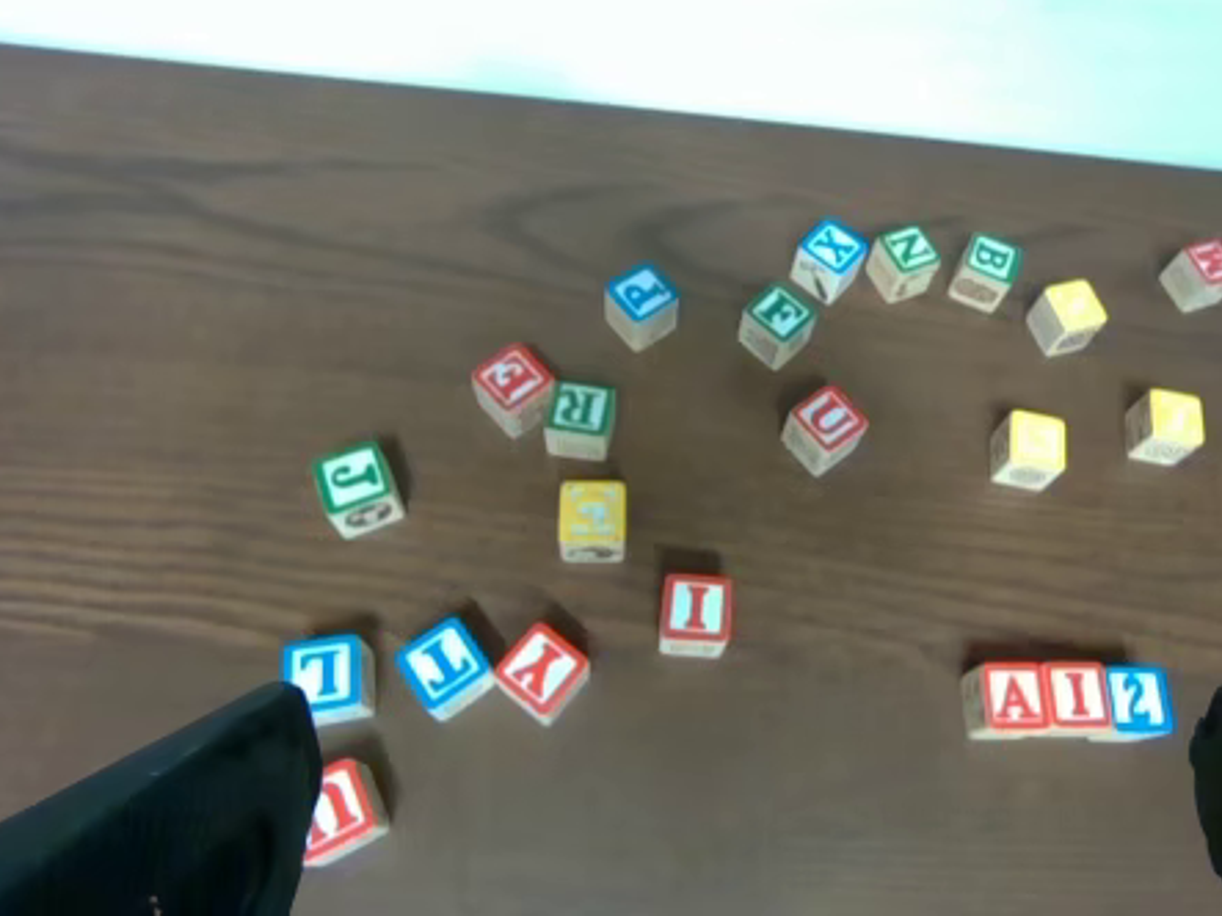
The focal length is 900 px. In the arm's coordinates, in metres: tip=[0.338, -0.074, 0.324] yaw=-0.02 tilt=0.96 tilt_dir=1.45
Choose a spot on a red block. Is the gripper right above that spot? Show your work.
Red block: pixel (348, 807)
Going straight down, the gripper lands at: (623, 861)
Gap right in the image ~ -0.110 m
Gap up in the image ~ 0.016 m
Image right, in the arm's axes = (cos(yaw), sin(yaw)) = (cos(-0.02), sin(-0.02)) = (1.000, -0.020)
Image up, in the arm's axes = (-sin(yaw), cos(yaw)) = (0.020, 1.000)
Move = gap right * image right + gap up * image up = -0.110 * (1.000, -0.020) + 0.016 * (0.020, 1.000) = (-0.110, 0.018) m
Goal = tip + move = (0.338, -0.074) + (-0.110, 0.018) = (0.228, -0.056) m
Distance to move = sqrt((-0.110)**2 + 0.018**2) = 0.111 m
Lined up (within 0.02 m)? 0.111 >= 0.02, so no
